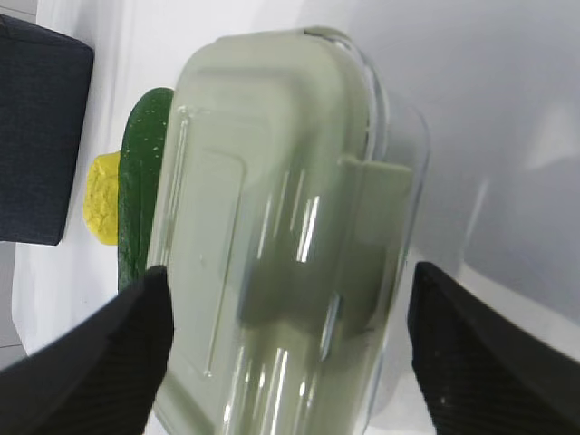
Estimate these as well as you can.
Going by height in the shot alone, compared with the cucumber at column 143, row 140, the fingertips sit lower.
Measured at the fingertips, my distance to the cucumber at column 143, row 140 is 16.9 centimeters.
